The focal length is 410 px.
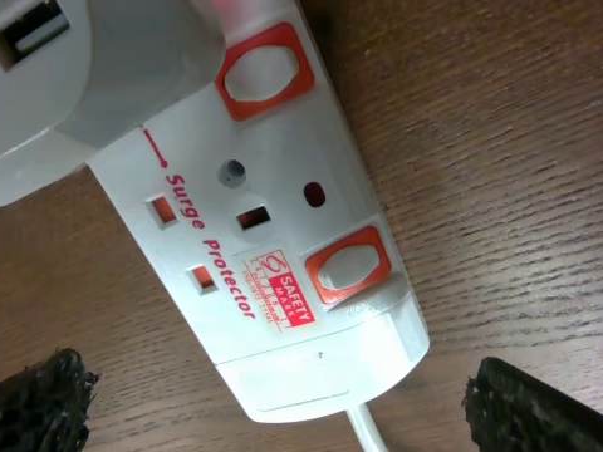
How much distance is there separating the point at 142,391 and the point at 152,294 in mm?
52

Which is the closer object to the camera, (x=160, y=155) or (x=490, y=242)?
(x=160, y=155)

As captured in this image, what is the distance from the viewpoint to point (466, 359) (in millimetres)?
150

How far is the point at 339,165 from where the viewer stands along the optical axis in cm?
10.3

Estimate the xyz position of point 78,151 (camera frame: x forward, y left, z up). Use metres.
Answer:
(0.073, 0.041, 0.014)

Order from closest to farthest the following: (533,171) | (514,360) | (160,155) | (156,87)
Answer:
1. (156,87)
2. (160,155)
3. (533,171)
4. (514,360)

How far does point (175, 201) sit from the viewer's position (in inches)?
4.16

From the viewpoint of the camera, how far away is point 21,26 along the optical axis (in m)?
0.061

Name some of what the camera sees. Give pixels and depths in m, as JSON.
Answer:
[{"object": "white adapter plug", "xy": [23, 87], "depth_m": 0.063}]

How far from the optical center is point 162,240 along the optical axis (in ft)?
0.365

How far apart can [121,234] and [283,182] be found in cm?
7.4

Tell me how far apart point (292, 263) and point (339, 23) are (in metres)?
0.066

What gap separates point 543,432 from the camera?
7.2 centimetres

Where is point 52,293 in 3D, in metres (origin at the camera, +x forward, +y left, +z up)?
(0.157, 0.099, -0.027)

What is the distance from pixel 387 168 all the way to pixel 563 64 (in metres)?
0.052

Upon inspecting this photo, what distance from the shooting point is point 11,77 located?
6.3cm

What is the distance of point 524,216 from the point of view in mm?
127

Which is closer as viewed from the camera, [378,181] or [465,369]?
[378,181]
